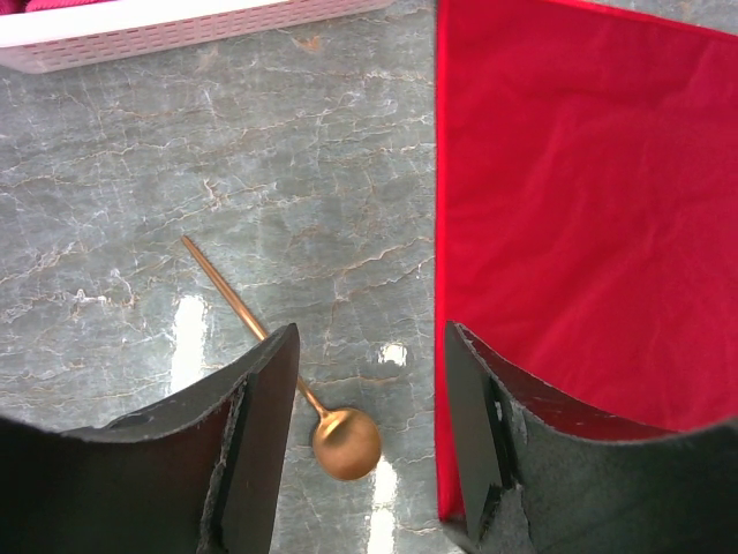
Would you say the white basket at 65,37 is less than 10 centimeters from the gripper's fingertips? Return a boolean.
False
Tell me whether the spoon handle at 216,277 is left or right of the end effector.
Left
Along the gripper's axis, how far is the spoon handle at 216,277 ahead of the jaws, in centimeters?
12.5 centimeters
